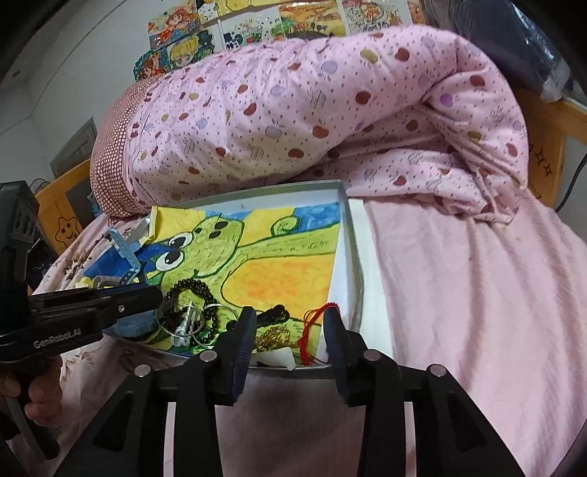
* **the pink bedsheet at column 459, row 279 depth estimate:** 16 cm.
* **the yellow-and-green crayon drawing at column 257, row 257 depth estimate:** 26 cm.
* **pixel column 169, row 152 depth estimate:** 29 cm.
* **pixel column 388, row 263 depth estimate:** 21 cm.
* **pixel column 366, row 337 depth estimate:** 16 cm.
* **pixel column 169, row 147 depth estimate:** 29 cm.
